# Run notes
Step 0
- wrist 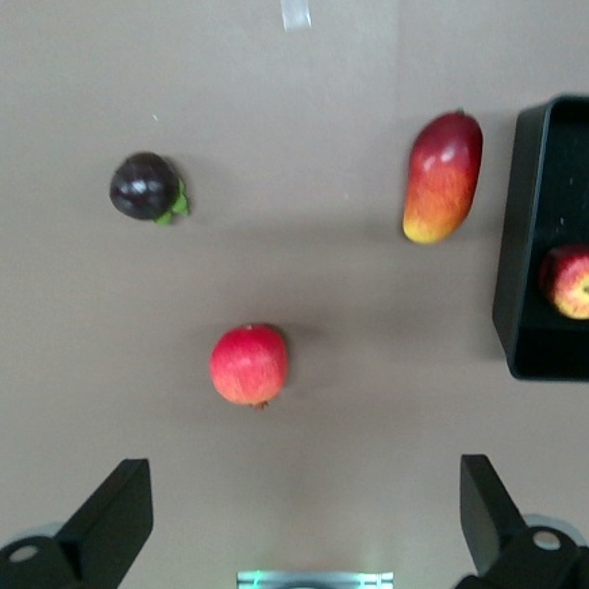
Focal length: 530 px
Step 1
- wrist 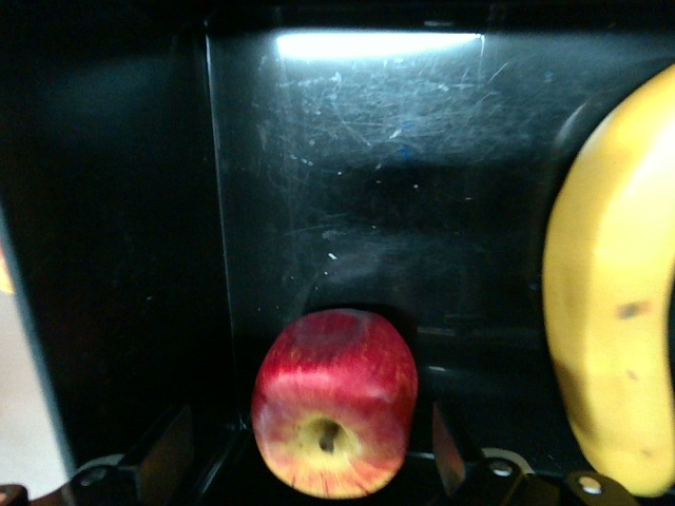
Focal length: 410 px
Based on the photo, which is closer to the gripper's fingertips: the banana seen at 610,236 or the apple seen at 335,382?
The apple
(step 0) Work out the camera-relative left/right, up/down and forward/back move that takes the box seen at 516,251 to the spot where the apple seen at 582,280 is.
Right by 6.4 cm, down by 2.5 cm and forward by 1.1 cm
